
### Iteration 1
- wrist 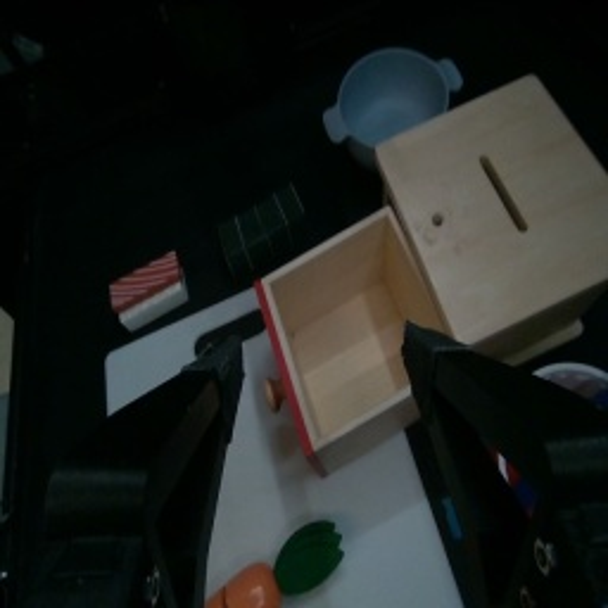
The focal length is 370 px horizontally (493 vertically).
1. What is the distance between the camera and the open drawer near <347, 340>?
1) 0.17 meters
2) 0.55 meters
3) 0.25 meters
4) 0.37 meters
4)
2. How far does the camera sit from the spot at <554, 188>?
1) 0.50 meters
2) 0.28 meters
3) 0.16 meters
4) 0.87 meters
2)

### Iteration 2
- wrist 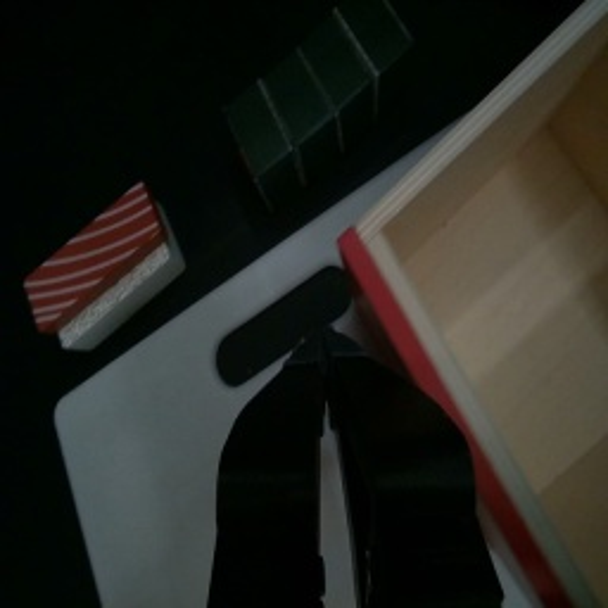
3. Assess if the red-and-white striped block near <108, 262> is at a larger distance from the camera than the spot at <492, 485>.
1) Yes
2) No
1)
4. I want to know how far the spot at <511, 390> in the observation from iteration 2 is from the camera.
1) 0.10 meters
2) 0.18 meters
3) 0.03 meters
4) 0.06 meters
2)
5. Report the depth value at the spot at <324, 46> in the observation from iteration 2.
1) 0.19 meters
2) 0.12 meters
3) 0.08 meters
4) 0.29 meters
1)
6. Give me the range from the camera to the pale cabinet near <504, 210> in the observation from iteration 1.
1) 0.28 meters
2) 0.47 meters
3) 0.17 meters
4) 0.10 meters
1)
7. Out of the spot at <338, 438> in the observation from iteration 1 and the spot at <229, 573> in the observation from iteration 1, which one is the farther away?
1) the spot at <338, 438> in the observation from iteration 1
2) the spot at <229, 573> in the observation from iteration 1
2)
